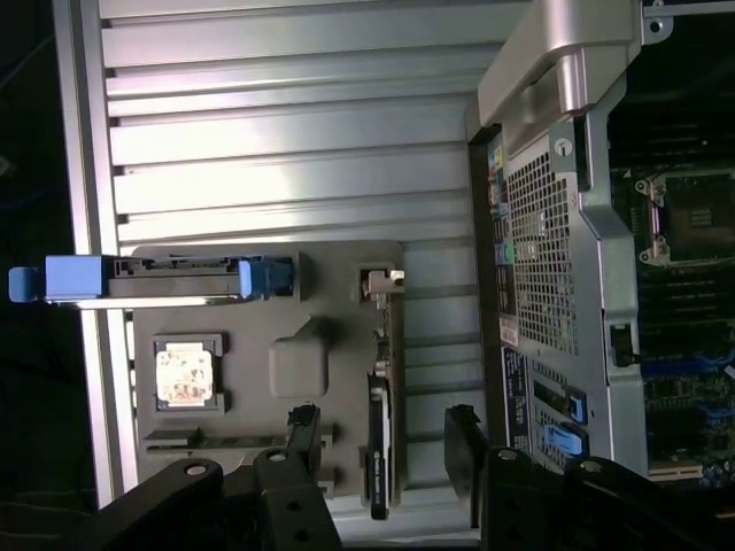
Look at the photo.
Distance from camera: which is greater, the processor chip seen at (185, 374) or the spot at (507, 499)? the processor chip seen at (185, 374)
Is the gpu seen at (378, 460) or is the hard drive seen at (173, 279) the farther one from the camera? the gpu
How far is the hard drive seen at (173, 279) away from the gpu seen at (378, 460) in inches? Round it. approx. 7 inches
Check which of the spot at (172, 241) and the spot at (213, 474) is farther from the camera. the spot at (172, 241)
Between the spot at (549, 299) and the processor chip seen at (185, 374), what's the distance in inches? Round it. approx. 11 inches
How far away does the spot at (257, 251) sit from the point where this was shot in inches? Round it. approx. 14 inches
